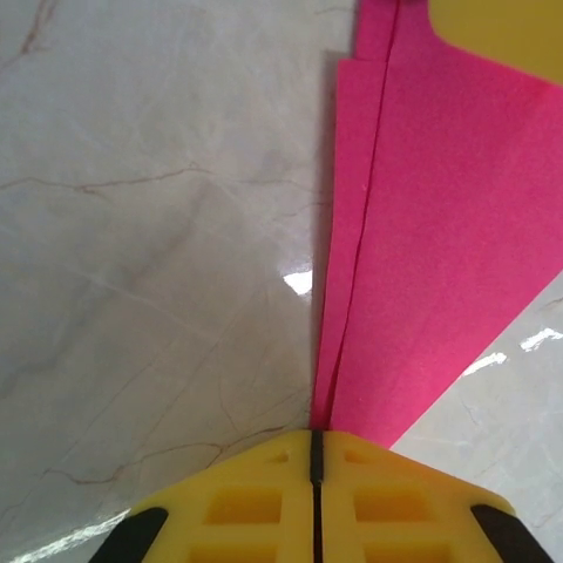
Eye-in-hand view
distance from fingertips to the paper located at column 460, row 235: 52 millimeters
